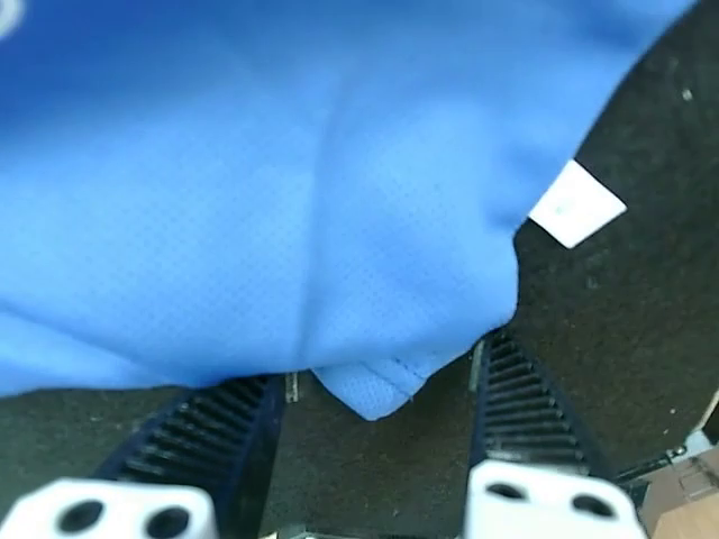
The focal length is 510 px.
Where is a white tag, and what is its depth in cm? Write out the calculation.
Position in the image: (576, 204)
Opposite edges: (555, 237), (599, 183)
Size in the image = sqrt((599 - 555)^2 + (237 - 183)^2) = 70 px
Real size ≈ 1.5 cm
Depth = focal length * real size / size in the image = 510 * 1.5 / 70 = 10.9 cm
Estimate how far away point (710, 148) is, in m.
0.10
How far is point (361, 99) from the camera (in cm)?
9.5
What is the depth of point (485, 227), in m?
0.10
